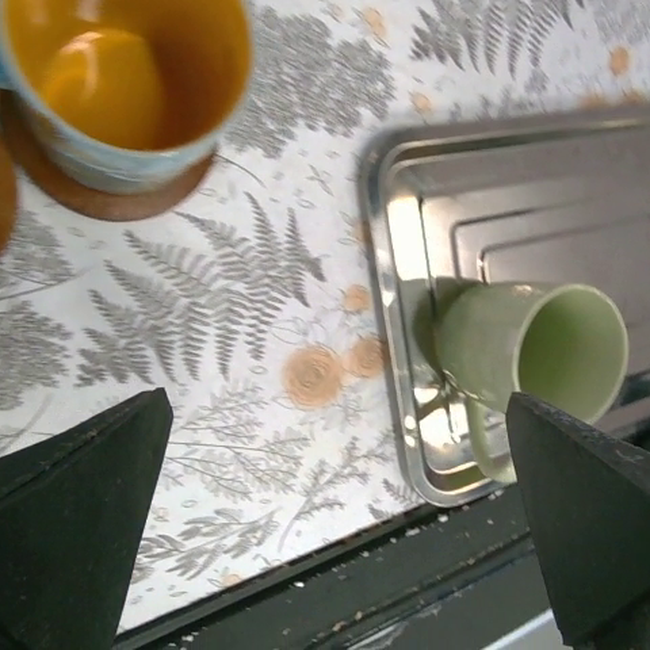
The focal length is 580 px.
- What is the vector from the point where the gripper's fingertips close together to the blue butterfly mug? Camera axes: x right, y down, z forward. Unit: metres.
= (-0.108, -0.151, 0.144)
- Vector, fingertips to the pale green cup, camera axes x right, y down, z forward, metres.
= (0.094, -0.026, 0.188)
